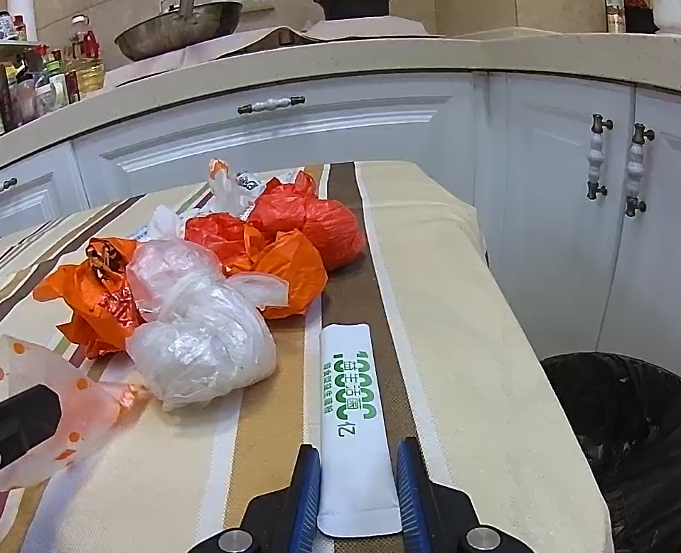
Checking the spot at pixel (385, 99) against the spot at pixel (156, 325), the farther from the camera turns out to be the spot at pixel (385, 99).
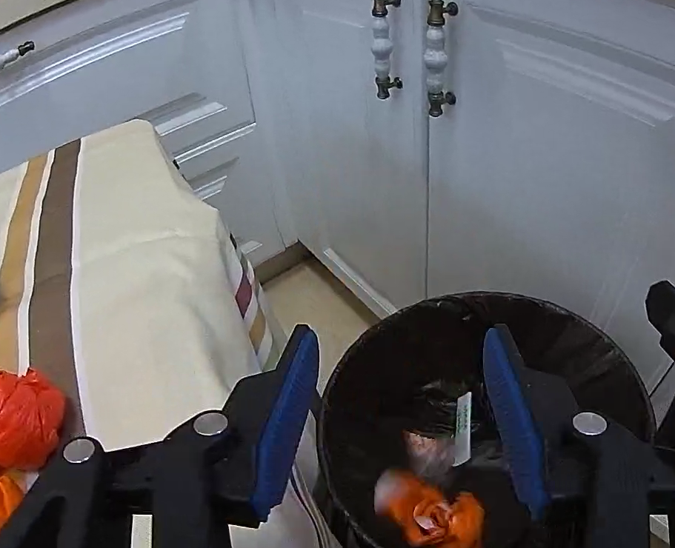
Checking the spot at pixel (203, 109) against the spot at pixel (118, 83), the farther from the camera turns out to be the spot at pixel (203, 109).
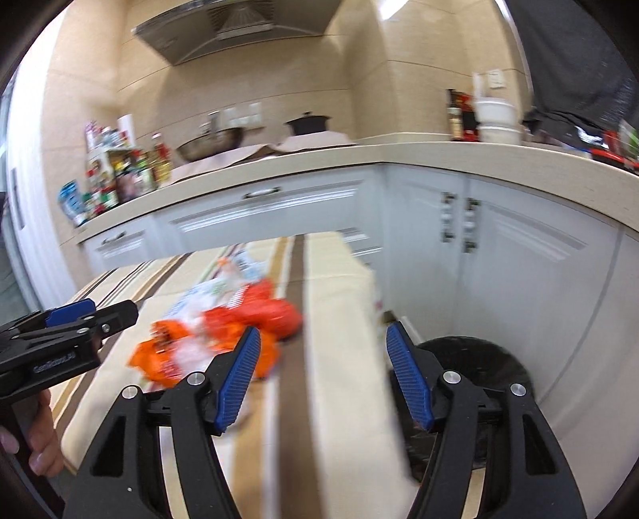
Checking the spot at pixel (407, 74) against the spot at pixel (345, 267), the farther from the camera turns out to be the spot at pixel (407, 74).
